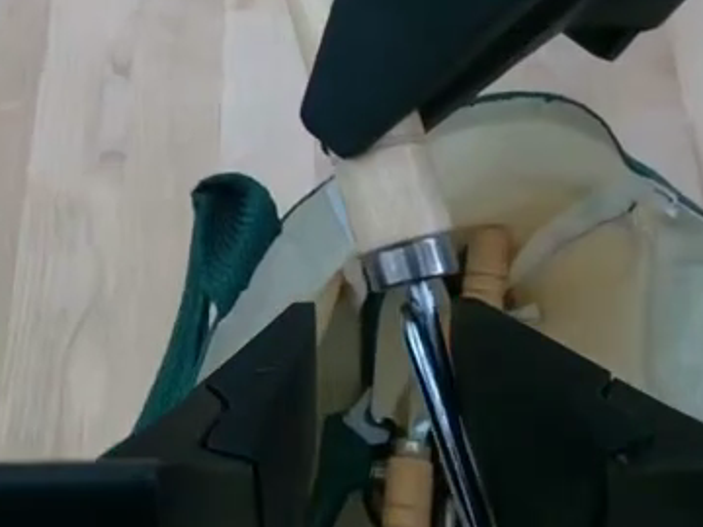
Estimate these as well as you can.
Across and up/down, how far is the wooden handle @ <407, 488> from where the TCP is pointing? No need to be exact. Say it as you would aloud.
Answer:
two centimetres to the right, eleven centimetres down
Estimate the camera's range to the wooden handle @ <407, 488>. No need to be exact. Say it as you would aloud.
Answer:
twenty-two centimetres
